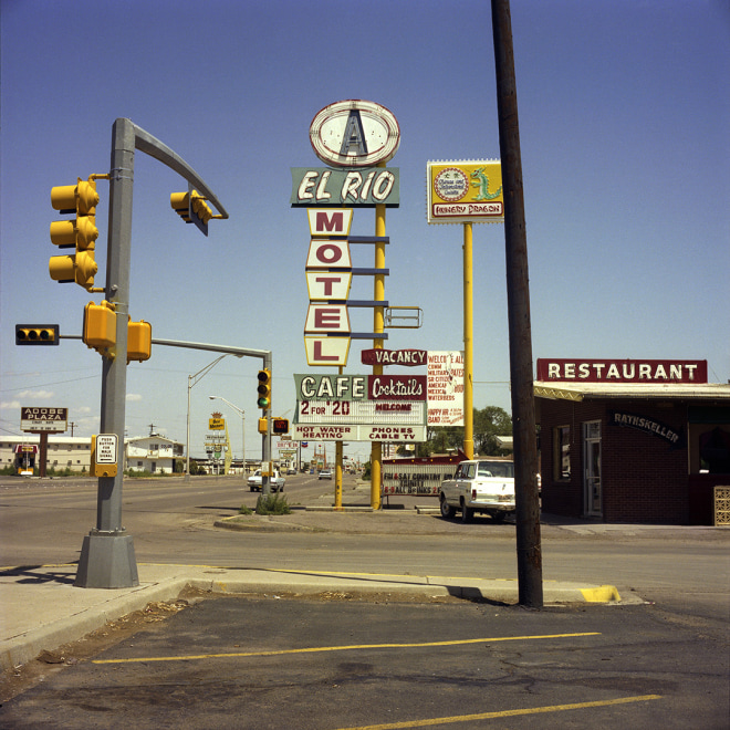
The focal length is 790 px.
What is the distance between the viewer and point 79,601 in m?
8.25

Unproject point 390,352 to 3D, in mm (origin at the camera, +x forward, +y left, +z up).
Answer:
(29969, -984, 481)

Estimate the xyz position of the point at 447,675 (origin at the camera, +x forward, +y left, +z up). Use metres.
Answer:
(6.14, -0.64, -2.41)

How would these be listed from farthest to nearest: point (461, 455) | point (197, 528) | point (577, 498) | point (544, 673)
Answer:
point (461, 455) → point (577, 498) → point (197, 528) → point (544, 673)

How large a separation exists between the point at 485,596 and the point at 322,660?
4.04m

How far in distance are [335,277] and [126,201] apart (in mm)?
19459

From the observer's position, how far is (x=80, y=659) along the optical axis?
255 inches

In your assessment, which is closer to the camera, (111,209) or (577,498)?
(111,209)

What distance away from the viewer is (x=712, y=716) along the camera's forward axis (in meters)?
5.09

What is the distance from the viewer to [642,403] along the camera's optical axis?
23969mm

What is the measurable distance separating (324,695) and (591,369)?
81.3 feet

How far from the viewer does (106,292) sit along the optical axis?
9.74m

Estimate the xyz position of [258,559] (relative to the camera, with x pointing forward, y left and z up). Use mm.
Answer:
(14156, 1908, -3470)

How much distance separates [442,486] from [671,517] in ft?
23.8

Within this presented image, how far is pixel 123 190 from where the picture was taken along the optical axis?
9914 mm

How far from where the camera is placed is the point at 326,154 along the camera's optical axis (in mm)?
30406

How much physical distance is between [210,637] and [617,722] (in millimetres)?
3966

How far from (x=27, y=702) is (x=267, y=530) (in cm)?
1607

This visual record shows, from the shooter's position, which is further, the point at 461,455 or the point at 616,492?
the point at 461,455

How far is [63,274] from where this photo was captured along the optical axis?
8.89 meters

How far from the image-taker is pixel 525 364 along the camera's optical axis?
9594mm

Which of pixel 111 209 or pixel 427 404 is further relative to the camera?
pixel 427 404

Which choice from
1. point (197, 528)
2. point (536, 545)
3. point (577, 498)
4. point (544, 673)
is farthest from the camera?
point (577, 498)
